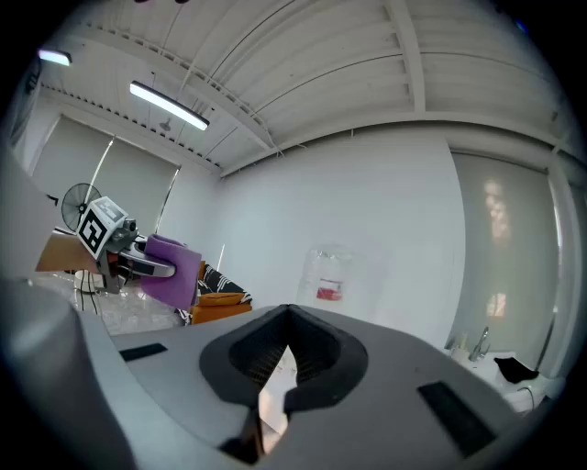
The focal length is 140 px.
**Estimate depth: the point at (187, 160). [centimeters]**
Looks like 249.3 cm.

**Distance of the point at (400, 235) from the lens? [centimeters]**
I'd say 85.2 cm.

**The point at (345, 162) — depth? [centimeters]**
Approximately 127.5 cm.

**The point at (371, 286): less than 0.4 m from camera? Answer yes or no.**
No

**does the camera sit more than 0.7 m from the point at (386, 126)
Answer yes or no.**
Yes

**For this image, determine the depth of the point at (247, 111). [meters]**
Maybe 1.414 m.

